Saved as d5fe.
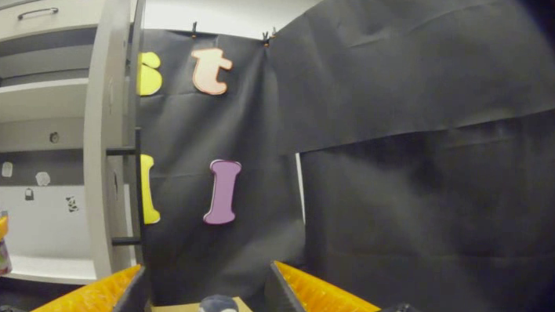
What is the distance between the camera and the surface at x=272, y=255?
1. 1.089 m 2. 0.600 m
1
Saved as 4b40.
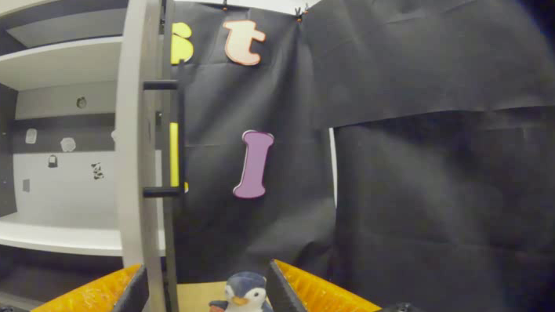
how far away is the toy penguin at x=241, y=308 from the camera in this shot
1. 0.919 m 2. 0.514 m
2
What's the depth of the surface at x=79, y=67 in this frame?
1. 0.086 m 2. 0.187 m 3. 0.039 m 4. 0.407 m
4
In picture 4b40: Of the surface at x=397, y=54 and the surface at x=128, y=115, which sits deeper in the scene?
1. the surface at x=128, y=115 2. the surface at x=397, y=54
2
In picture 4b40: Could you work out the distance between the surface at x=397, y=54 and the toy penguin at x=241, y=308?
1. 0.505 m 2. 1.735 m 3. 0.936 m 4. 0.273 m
3
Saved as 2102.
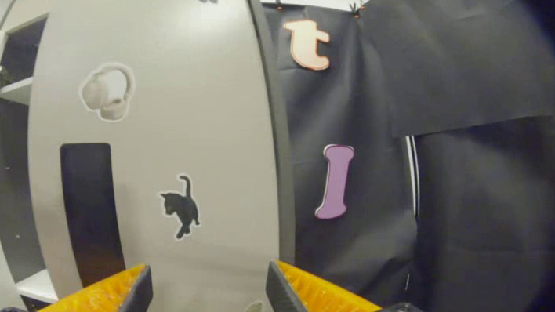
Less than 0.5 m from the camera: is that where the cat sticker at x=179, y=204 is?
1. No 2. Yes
2
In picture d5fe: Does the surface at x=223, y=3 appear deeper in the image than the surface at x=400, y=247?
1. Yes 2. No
1
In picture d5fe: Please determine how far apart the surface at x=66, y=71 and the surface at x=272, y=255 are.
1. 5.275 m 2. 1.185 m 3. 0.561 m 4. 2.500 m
2
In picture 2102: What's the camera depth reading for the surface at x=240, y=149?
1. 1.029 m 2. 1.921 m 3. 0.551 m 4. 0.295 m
4
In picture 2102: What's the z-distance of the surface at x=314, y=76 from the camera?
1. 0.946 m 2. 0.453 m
1
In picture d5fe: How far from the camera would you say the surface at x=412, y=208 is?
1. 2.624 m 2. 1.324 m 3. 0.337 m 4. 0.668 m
4
